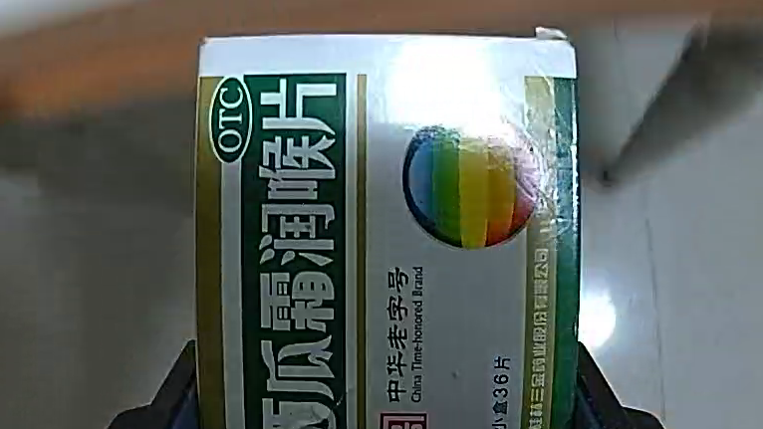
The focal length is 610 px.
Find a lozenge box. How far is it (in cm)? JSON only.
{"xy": [388, 285], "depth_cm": 9.1}
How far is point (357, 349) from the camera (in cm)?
9.1
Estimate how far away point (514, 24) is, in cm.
18.1
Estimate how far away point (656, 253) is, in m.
0.826
